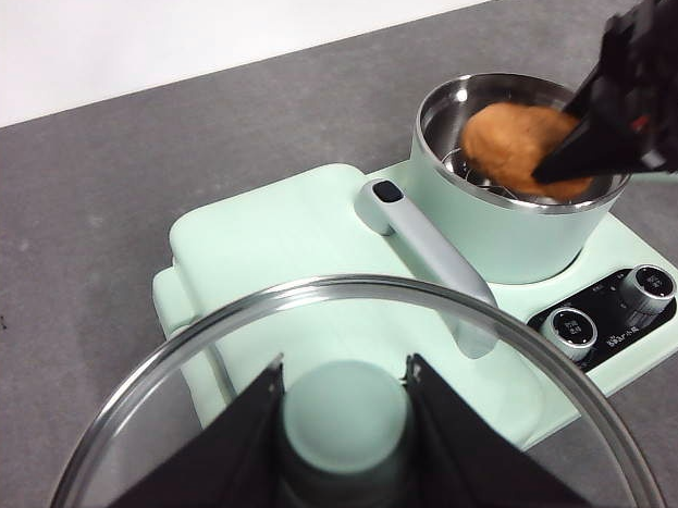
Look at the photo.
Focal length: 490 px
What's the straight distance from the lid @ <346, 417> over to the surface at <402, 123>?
approx. 539 millimeters
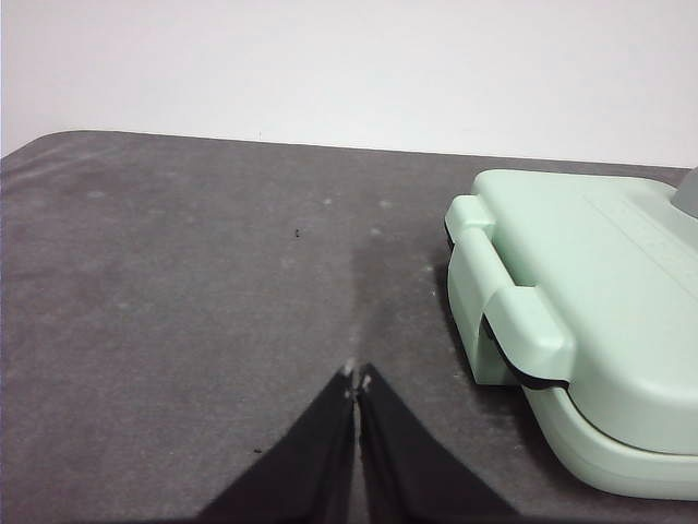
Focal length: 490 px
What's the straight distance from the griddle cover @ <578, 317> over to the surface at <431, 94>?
approx. 513 millimeters
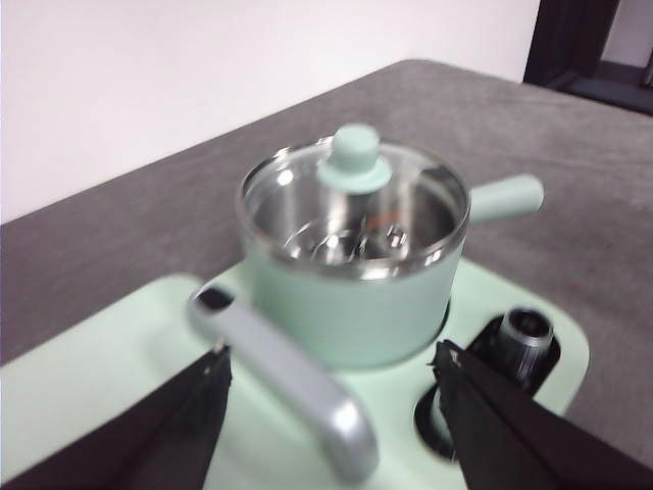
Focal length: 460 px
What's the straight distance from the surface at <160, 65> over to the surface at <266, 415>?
approx. 512 millimeters
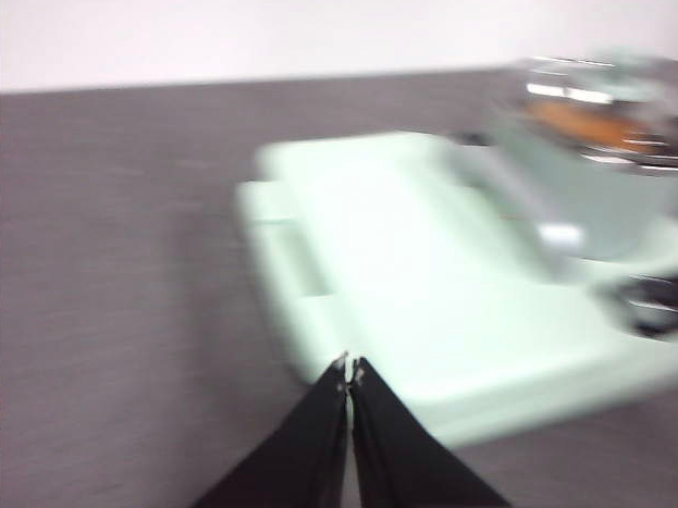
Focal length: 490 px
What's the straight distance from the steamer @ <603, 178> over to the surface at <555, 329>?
approx. 125 millimeters
